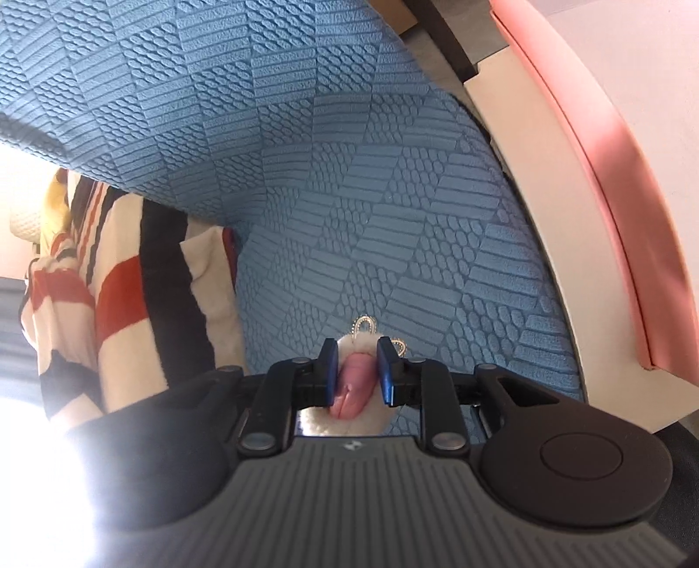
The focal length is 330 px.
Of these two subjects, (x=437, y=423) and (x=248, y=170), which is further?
(x=248, y=170)

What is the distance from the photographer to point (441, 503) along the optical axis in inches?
1.63

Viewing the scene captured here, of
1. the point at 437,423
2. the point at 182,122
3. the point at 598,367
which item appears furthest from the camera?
the point at 182,122

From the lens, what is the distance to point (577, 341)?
0.191m

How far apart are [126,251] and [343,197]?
0.308 metres

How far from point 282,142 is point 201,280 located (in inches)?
8.55

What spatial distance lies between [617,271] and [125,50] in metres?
0.424

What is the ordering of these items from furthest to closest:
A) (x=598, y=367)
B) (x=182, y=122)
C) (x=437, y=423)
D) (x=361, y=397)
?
(x=182, y=122) > (x=598, y=367) > (x=361, y=397) > (x=437, y=423)

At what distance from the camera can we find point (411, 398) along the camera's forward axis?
3.74 inches

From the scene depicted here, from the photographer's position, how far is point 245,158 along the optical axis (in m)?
0.333

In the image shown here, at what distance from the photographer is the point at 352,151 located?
338 millimetres

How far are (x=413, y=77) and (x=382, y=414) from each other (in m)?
0.297

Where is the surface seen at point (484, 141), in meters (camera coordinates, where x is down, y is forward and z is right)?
(-0.124, 0.269, 0.118)

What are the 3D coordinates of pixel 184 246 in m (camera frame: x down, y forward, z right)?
(-0.040, 0.402, -0.235)

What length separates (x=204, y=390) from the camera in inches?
2.98

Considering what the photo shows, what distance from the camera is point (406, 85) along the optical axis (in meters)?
0.284

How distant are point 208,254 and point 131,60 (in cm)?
28.1

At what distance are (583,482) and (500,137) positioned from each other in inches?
10.58

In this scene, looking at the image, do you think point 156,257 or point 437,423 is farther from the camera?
point 156,257

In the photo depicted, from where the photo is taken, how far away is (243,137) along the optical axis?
0.305 metres

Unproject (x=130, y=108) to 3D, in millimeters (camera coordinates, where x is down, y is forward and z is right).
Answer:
(-160, 226, -216)

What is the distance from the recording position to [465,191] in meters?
0.267

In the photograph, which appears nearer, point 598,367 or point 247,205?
point 598,367
